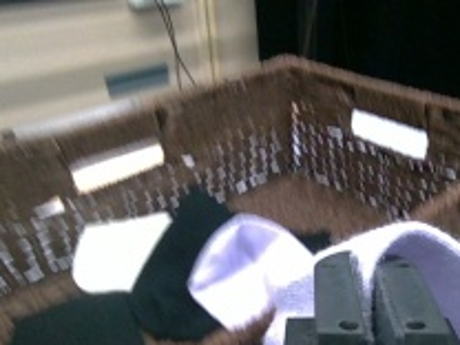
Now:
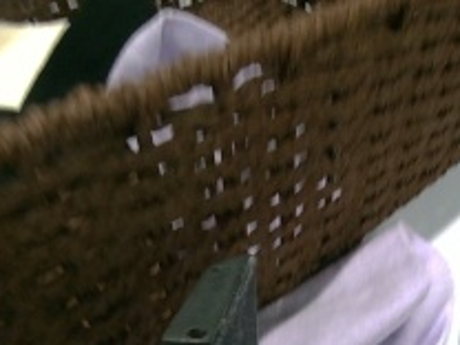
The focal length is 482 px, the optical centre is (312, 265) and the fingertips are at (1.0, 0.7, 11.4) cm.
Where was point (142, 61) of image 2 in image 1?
[222, 255]
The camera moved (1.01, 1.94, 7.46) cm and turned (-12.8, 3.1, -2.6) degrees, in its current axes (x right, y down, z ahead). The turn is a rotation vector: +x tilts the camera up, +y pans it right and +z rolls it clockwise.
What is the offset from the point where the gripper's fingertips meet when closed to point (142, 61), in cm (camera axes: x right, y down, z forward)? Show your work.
In image 1: (222, 255)
Lens distortion: small
Without the rotation = (222, 255) rotated by (12.8, -3.1, 2.6) degrees = (194, 139)
Shift in y = 139 - 61 = 78 px
Pixels from centre = 139 - 265 = -126 px
Depth = (focal length * move down - pixels from centre * move ahead) / shift = (482 * 1.94 - (-126) * 7.46) / 78 = (935.08 - (-939.96)) / 78 = 1875.04 / 78 = 24.0 cm
Right of the camera = (x - centre x) * depth / focal length = (142 - 312) * 24.0 / 482 = -8.5 cm
Down from the camera = (y - centre y) * depth / focal length = (61 - 265) * 24.0 / 482 = -10.2 cm
Offset = (right, down, depth) - fingertips = (-8.5, -10.2, 24.0) - (1.0, 0.7, 11.4) = (-9.5, -10.9, 12.6) cm
Would the fingertips close on that exact spot? no
